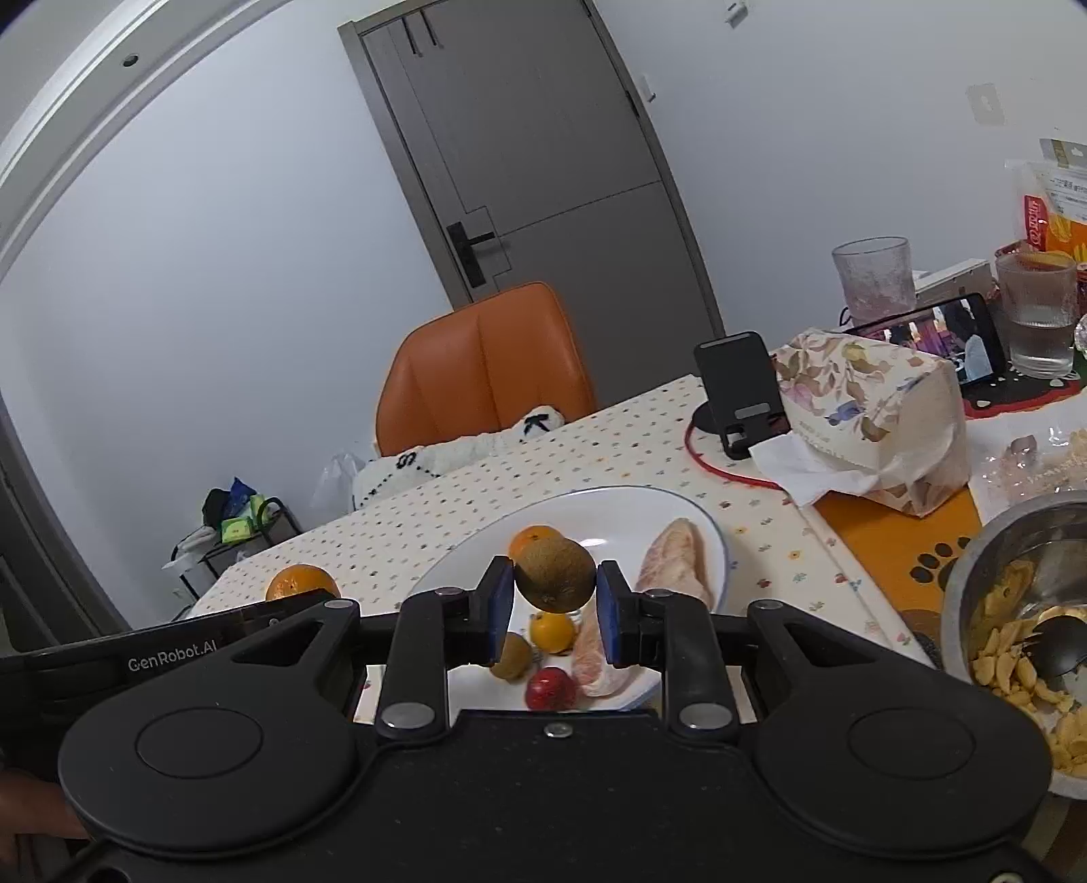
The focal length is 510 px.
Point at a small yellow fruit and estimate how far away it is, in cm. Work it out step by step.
Location: (551, 632)
Edge pixels: (528, 633), (576, 633)
Apparent size = 576 − 528 = 48 px
True size ≈ 2.6 cm
Depth = focal length × true size / apparent size = 510 × 2.6 / 48 = 27.6 cm
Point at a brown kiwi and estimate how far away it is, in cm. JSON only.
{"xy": [553, 572], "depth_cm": 13.5}
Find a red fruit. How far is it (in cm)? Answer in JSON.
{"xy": [548, 688], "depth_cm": 21.9}
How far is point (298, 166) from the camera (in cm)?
143.4
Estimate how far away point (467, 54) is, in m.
1.341
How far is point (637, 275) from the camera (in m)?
1.683
